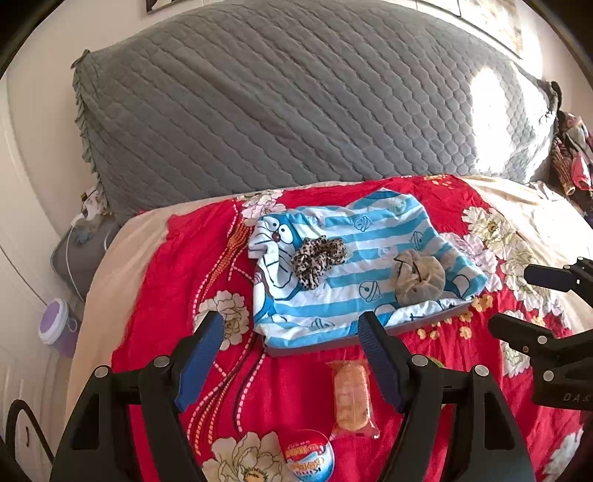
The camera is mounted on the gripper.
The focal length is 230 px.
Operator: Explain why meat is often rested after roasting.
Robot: Resting lets the juices settle back into the meat, so less runs out when it's carved.
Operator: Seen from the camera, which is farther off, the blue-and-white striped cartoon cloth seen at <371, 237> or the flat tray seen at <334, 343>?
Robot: The blue-and-white striped cartoon cloth
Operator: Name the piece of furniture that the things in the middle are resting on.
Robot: A bed.
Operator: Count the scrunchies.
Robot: Two scrunchies.
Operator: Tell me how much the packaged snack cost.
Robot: I can't tell the snack's cost from the photo.
